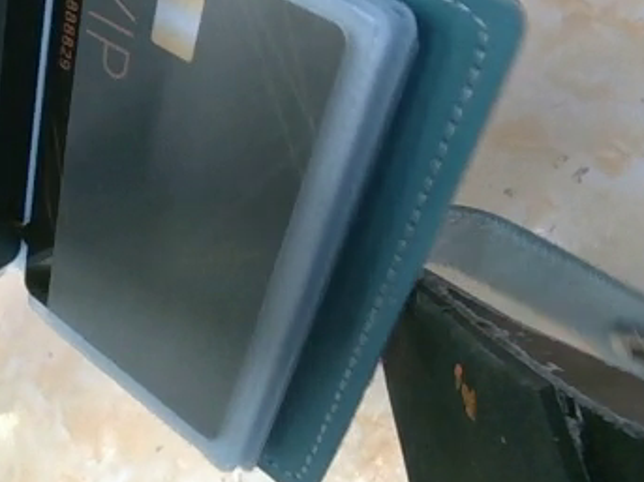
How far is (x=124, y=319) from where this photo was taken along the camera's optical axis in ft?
0.471

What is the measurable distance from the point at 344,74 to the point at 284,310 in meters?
0.038

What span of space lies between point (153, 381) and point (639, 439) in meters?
0.088

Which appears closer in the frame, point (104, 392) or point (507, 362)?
point (507, 362)

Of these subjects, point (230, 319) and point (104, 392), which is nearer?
point (230, 319)

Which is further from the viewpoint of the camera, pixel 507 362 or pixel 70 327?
pixel 70 327

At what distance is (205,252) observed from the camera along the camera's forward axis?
5.00 inches

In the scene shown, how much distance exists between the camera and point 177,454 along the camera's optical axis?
0.279 m

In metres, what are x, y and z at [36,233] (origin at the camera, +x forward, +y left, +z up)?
(0.152, 0.055, 0.001)

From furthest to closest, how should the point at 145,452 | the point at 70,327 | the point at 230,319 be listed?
the point at 145,452 → the point at 70,327 → the point at 230,319

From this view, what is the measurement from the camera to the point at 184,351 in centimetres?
13.7

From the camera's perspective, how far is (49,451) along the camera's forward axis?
0.322 meters

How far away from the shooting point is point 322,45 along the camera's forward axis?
0.338 ft

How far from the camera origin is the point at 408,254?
0.114 m

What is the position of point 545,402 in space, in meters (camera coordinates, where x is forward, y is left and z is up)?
(0.092, -0.022, -0.016)

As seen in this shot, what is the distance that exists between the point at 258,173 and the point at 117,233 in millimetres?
35

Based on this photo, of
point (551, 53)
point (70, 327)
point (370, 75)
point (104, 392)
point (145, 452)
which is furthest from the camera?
point (104, 392)

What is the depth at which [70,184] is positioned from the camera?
5.54 inches

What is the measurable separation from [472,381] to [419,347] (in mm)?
21

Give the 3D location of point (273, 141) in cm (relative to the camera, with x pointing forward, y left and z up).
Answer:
(11.3, 0.7, 1.4)

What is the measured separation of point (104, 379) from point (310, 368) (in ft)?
0.673

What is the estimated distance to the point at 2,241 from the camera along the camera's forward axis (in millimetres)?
154

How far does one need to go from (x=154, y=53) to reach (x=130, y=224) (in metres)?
0.031
